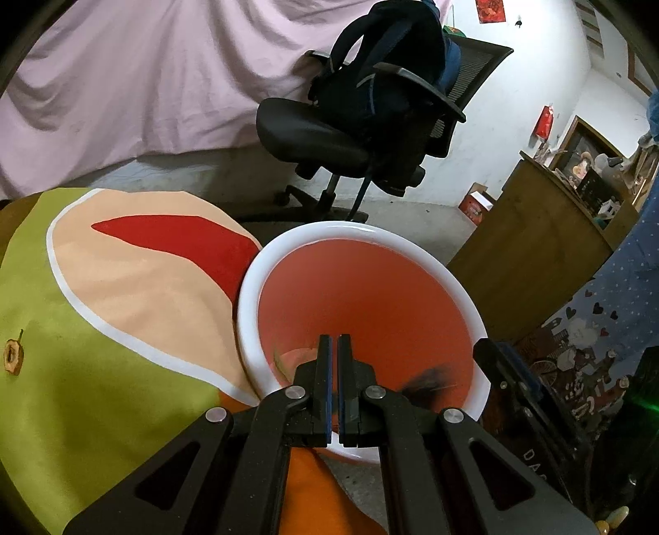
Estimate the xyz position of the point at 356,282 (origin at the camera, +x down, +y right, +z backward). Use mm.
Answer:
(6, 35, -348)

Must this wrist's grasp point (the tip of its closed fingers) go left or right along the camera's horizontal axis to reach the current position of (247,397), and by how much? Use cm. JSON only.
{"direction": "left", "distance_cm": 4.9}

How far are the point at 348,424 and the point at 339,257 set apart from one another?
0.26m

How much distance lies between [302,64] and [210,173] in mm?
554

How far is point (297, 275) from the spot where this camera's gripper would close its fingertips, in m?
0.17

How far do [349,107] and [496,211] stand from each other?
54.3cm

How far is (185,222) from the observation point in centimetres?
18.4

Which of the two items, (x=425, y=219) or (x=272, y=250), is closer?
(x=272, y=250)

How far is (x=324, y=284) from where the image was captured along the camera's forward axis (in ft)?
1.09

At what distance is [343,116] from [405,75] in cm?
25.1

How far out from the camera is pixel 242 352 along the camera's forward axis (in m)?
0.17

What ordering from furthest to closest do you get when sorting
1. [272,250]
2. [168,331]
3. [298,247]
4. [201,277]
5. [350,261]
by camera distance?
[350,261]
[298,247]
[272,250]
[201,277]
[168,331]

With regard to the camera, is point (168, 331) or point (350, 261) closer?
point (168, 331)

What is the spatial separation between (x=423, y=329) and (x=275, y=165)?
3.094 feet

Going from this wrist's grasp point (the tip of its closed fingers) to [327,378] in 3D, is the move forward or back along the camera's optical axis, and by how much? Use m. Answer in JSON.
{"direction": "back", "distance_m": 0.044}

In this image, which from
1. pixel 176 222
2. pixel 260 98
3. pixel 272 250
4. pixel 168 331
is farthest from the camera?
pixel 260 98

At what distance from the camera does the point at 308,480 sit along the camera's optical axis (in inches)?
4.49

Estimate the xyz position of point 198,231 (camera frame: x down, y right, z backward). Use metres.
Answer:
(-0.039, -0.110, -0.187)

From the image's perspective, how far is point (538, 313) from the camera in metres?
0.56

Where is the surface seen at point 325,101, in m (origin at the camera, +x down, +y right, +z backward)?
(-0.474, -0.013, -0.561)

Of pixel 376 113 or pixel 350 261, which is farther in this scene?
pixel 376 113

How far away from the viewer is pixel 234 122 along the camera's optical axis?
73.6cm

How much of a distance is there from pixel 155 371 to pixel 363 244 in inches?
10.69

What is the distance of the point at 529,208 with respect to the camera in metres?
0.56

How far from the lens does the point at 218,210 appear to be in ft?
0.77

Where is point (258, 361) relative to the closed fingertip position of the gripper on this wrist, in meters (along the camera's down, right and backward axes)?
(0.024, -0.051, -0.036)

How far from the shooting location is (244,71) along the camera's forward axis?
59.5 cm
